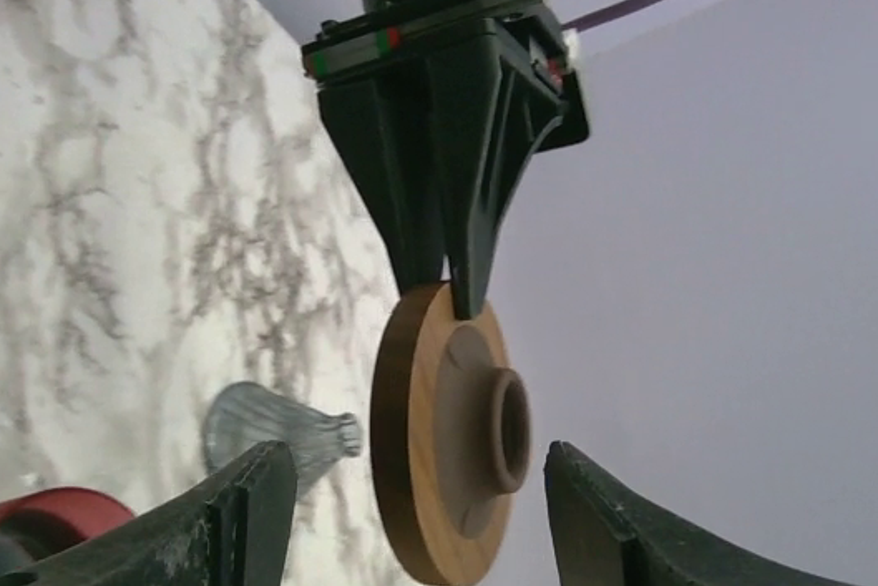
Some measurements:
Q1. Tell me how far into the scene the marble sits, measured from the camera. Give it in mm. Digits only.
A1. 428

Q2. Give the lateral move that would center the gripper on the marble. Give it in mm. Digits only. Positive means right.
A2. -192

